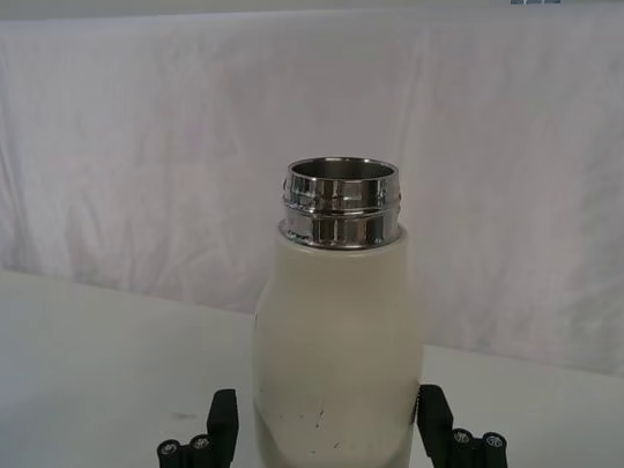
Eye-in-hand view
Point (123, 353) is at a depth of 43.0 centimeters.
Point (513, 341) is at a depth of 48.5 centimeters.
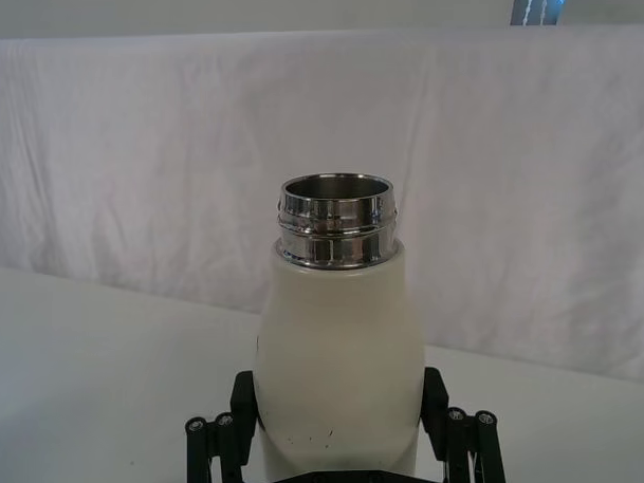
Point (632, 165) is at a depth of 38.3 centimeters.
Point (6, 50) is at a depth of 55.6 centimeters.
